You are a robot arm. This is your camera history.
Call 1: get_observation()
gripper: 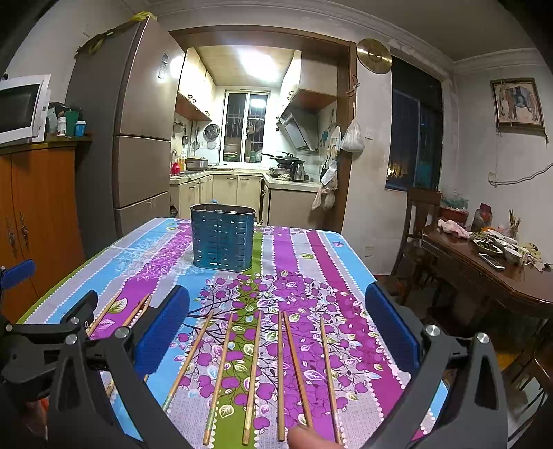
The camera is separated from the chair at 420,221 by 171 centimeters.
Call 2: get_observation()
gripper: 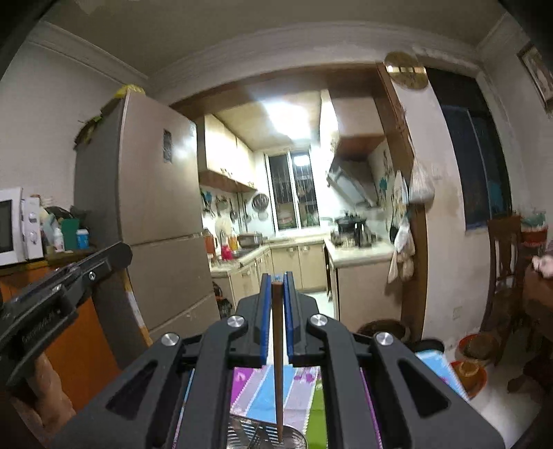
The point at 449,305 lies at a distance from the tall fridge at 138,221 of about 190 centimeters.
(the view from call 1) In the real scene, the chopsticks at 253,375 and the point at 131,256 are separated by 47 centimeters, point to point.
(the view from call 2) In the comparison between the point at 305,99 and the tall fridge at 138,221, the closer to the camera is the tall fridge at 138,221.
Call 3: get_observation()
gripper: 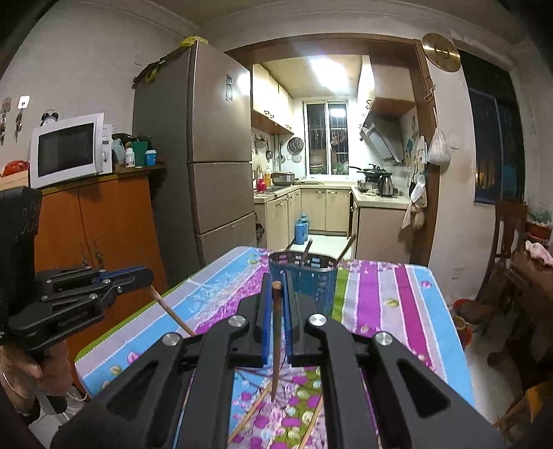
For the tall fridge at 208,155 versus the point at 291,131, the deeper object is the point at 291,131.
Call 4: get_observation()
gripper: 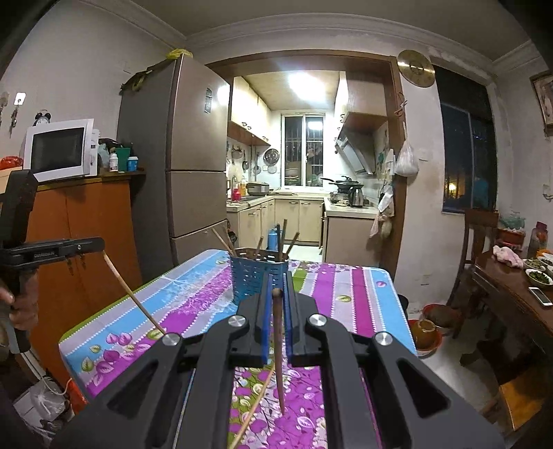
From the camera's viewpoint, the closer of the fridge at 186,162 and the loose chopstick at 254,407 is the loose chopstick.
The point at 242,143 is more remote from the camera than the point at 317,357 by 316 centimeters.
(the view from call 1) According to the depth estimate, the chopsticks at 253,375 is 23 centimeters from the camera.
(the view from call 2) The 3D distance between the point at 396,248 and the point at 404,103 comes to 100 centimeters.
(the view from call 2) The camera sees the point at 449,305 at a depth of 106 centimeters.
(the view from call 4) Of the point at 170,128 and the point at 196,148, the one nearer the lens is the point at 170,128.
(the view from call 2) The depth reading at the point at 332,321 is 8 centimeters.
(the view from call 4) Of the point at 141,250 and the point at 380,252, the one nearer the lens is the point at 141,250.
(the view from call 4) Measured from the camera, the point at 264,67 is 149 centimeters away.
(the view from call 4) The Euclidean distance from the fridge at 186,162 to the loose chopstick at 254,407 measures 115 centimeters.
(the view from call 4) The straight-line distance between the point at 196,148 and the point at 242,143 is 229 centimeters.
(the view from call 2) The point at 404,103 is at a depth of 104 centimeters.
